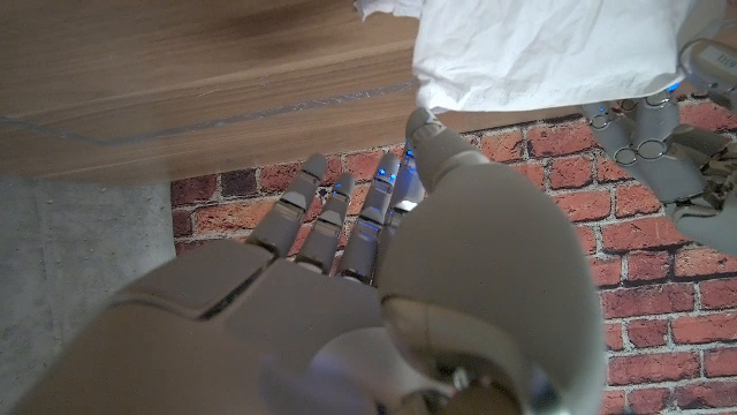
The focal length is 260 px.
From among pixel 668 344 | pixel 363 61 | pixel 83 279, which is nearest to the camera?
pixel 363 61

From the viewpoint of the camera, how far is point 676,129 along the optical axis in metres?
0.17

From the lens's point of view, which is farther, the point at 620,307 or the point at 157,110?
the point at 620,307

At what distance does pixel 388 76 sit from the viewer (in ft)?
0.90

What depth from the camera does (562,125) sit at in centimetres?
53.9

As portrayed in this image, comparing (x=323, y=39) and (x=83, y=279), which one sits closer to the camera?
(x=323, y=39)

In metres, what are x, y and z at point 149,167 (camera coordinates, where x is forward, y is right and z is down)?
(0.465, -0.408, -0.082)

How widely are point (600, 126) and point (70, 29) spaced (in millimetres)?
364

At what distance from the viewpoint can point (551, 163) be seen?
21.35 inches

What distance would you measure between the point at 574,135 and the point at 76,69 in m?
0.73

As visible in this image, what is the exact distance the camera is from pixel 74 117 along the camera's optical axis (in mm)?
258

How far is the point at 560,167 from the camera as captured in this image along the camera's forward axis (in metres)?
0.54

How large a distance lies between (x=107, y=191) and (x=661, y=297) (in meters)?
1.18

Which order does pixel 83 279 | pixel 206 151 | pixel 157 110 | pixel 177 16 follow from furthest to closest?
pixel 83 279 → pixel 206 151 → pixel 157 110 → pixel 177 16

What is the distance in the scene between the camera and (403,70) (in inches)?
10.49

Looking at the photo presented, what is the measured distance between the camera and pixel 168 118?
0.954 feet

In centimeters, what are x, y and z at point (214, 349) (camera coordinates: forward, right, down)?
(5.0, -3.1, 2.4)

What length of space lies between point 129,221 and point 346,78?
0.62 meters

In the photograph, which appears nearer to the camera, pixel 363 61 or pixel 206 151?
pixel 363 61

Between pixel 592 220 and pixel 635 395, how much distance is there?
1.197ft

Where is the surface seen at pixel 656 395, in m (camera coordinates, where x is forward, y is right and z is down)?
(0.550, 0.610, 0.356)

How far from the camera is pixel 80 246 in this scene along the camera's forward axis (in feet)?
1.58

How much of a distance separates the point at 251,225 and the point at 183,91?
15.06 inches
